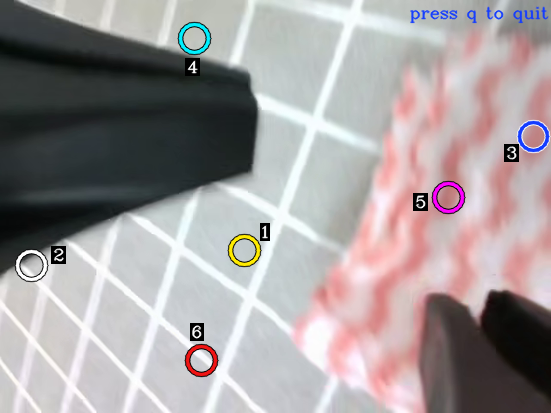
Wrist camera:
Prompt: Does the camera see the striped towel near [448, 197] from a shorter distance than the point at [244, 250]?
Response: yep

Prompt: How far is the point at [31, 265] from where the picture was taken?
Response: The point at [31, 265] lies at roughly 33.3 centimetres from the camera.

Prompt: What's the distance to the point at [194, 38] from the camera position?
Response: The depth of the point at [194, 38] is 23.0 centimetres.

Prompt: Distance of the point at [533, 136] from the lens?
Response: From the viewpoint of this photo, the point at [533, 136] is 14.4 centimetres away.

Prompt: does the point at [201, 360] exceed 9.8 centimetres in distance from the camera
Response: yep

